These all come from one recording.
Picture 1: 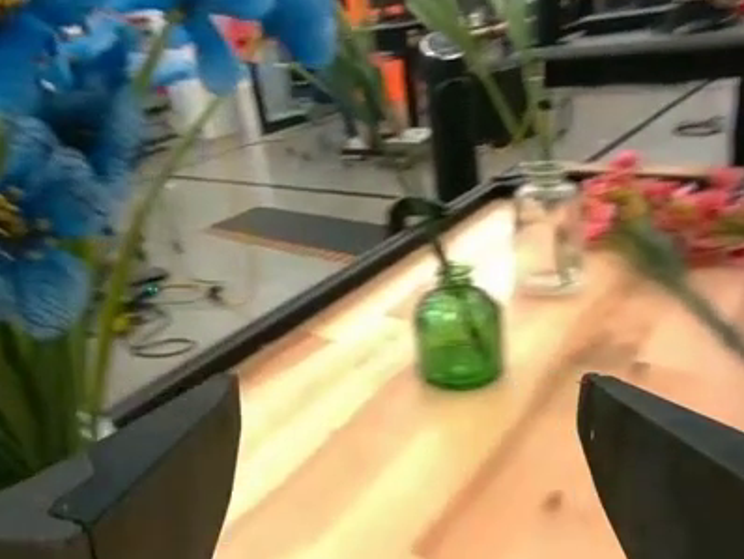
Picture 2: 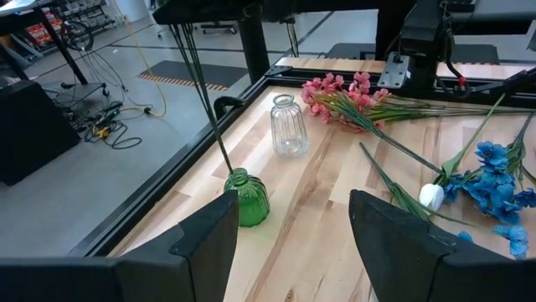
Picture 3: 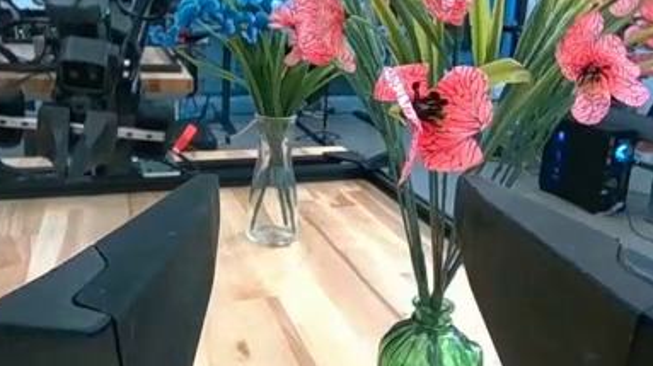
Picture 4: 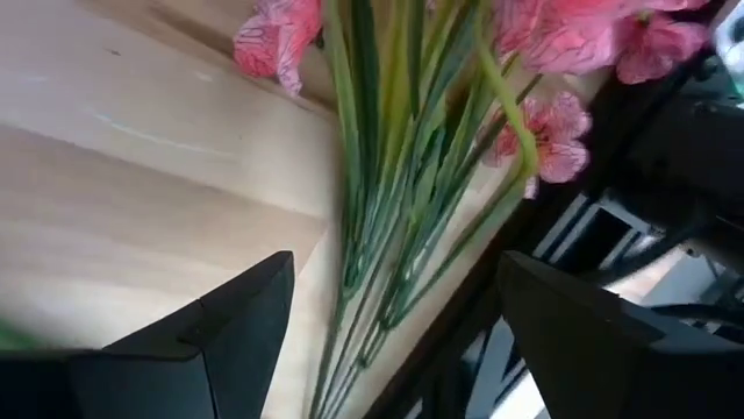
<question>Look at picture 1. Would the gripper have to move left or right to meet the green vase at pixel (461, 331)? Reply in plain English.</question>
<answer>The green vase at pixel (461, 331) is positioned to the gripper's right.</answer>
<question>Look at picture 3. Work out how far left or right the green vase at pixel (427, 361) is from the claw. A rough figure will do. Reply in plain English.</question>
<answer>The side offset from the fingertips to the green vase at pixel (427, 361) works out to 0.07 m right.</answer>
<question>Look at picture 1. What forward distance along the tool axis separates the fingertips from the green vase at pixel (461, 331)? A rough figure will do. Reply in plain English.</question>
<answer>The approach-axis offset between the TCP and the green vase at pixel (461, 331) is 0.29 m.</answer>
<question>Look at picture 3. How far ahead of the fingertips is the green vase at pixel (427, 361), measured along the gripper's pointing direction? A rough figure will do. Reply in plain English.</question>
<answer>The approach-axis offset between the TCP and the green vase at pixel (427, 361) is 0.17 m.</answer>
